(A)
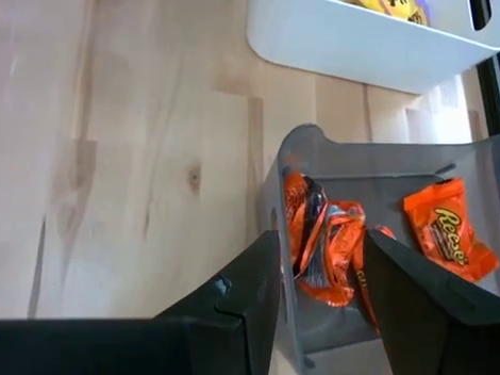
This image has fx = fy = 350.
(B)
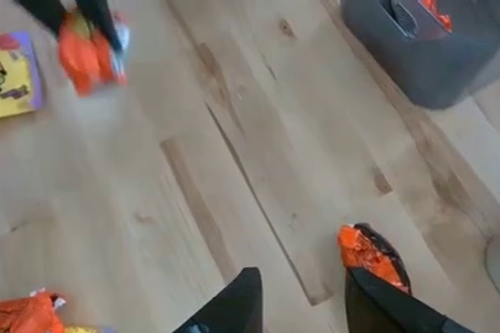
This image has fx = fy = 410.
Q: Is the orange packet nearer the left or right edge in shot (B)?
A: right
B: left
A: A
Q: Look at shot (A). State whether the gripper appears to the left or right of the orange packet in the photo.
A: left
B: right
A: A
